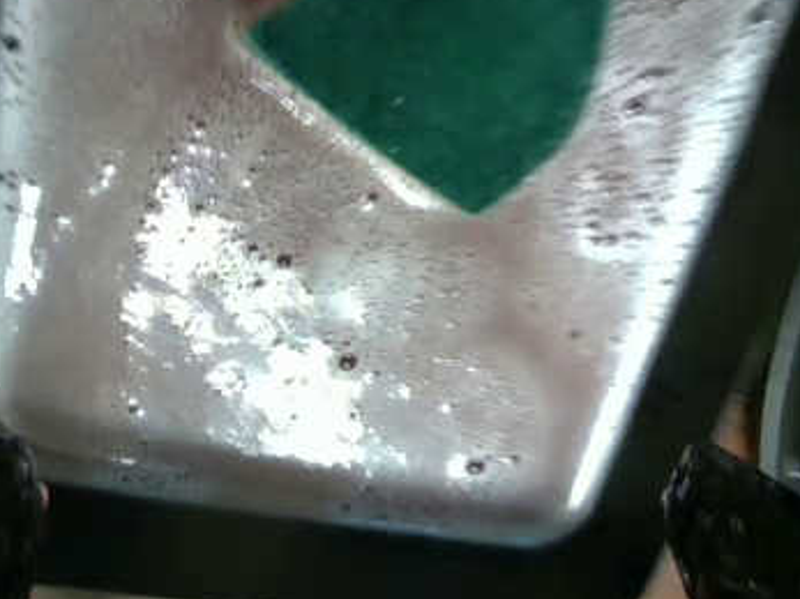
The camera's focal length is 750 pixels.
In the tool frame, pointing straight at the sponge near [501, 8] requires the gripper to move up.
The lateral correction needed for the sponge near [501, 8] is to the right.
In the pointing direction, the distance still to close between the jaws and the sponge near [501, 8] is 8.0cm.
